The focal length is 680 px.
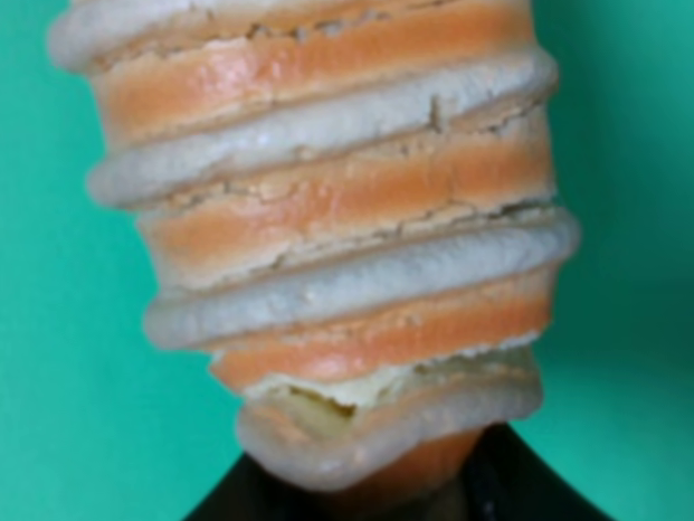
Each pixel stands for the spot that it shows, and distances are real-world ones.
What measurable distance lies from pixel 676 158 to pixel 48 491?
257 millimetres

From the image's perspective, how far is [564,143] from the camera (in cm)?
21.8

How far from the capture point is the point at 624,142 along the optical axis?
0.716 feet

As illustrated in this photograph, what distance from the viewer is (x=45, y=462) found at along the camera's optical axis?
262 mm

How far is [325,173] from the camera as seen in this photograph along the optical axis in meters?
0.076

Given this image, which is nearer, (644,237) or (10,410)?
(644,237)

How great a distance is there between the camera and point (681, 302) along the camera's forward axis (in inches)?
9.25

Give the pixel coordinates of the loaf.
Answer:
(321, 216)

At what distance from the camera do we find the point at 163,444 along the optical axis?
10.22 inches

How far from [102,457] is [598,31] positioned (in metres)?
0.229

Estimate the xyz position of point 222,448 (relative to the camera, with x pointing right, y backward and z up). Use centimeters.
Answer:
(-4.7, -26.0, -7.2)

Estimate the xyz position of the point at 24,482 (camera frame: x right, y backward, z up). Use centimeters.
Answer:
(-12.5, -26.5, -8.6)

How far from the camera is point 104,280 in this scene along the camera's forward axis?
0.239 metres

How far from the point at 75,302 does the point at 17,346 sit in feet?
0.094

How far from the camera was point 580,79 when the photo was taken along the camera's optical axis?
0.697 ft

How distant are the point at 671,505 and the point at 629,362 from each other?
6.6cm

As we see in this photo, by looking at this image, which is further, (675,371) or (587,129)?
(675,371)

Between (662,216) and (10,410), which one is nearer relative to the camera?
(662,216)
